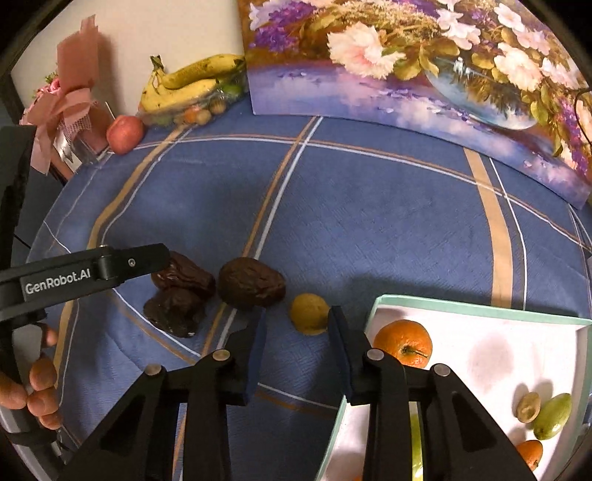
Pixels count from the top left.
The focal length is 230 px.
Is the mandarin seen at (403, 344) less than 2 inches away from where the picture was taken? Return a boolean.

false

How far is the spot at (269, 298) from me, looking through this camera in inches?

5.5

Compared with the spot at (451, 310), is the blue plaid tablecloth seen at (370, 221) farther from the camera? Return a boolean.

true

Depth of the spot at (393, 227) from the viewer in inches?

6.4

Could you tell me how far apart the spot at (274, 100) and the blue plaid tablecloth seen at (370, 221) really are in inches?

8.5

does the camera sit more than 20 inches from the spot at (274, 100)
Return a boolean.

false

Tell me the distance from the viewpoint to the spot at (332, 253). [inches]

6.3

